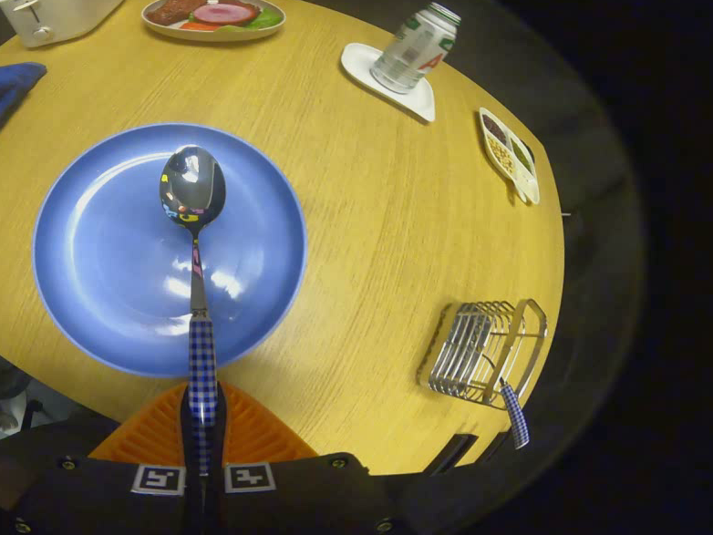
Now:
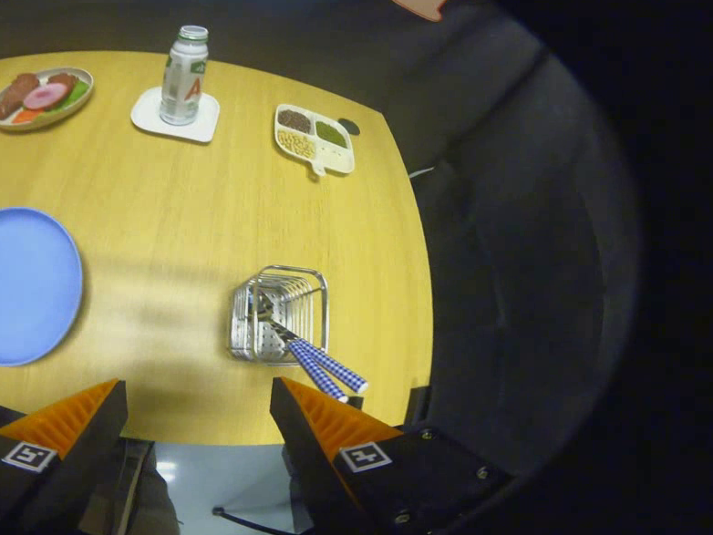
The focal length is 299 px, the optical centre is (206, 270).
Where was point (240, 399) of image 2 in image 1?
[400, 435]
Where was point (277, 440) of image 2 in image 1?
[402, 477]
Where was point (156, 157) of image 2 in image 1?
[378, 118]
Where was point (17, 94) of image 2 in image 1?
[182, 5]
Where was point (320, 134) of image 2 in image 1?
[514, 152]
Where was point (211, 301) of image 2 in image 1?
[424, 314]
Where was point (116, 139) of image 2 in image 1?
[326, 81]
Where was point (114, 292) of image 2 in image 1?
[327, 278]
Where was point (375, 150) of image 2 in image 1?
[544, 184]
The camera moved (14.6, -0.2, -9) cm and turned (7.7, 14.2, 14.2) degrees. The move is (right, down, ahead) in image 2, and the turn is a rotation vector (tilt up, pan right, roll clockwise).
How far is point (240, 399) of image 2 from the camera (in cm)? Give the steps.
Same point in image 1: (400, 435)
Lens distortion: too large to triangulate
Estimated depth ≈ 31.9 cm
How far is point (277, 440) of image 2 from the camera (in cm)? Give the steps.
Same point in image 1: (402, 477)
Lens distortion: too large to triangulate
Estimated depth ≈ 30.9 cm
